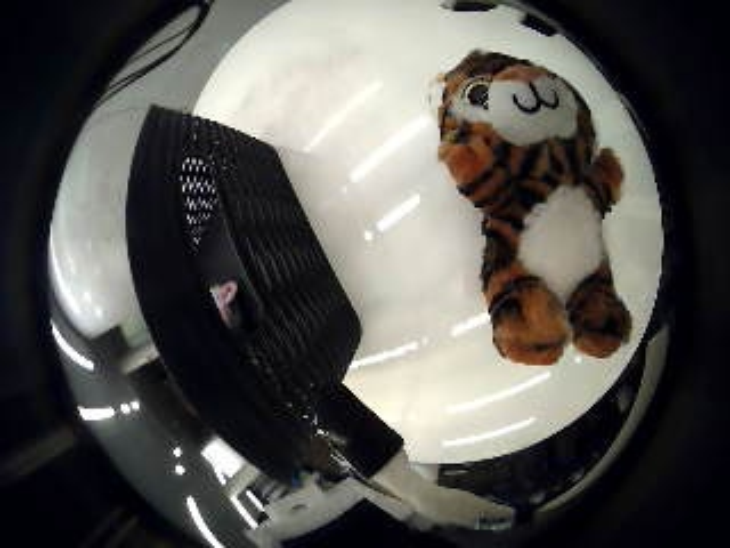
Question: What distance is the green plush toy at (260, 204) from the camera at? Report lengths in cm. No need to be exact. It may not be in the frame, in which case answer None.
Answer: None

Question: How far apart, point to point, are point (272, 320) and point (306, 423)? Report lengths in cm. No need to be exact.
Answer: 6

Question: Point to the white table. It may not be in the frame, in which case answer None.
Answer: (377, 138)

